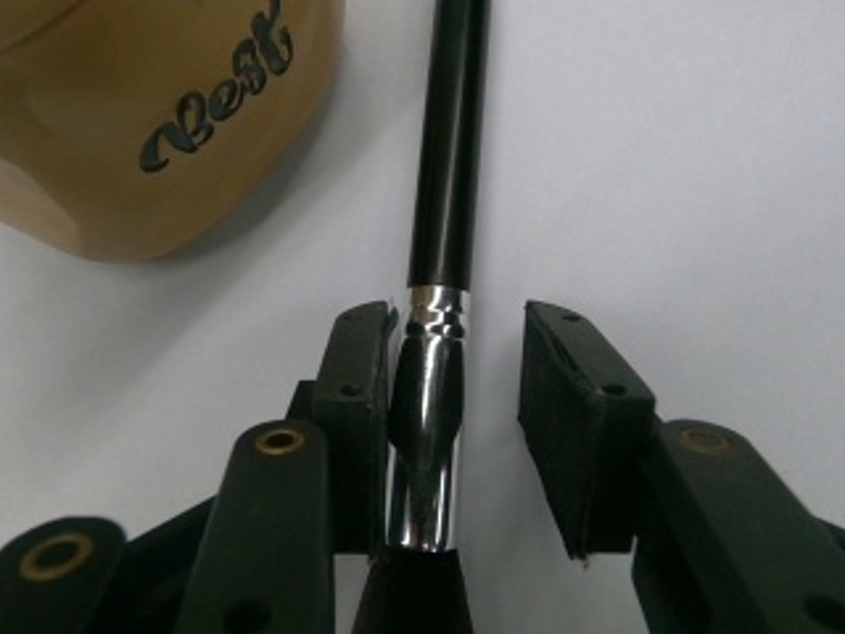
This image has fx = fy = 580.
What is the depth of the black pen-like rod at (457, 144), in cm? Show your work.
Physical span ≈ 1.1 cm
Endpoints: (423, 141), (478, 146)
Span in the image = √((478 − 423)² + (146 − 141)²) = 55 px
Depth = focal length × physical span ÷ span in the image = 580 × 1.1 ÷ 55 = 11.6 cm
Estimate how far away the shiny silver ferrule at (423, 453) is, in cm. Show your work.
Physical span ≈ 4.4 cm
Endpoints: (418, 550), (433, 287)
Span in the image = √((433 − 418)² + (550 − 287)²) = 263 px
Depth = focal length × physical span ÷ span in the image = 580 × 4.4 ÷ 263 = 9.7 cm
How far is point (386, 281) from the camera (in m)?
0.116
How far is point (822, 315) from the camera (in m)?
0.106
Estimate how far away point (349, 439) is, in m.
0.070
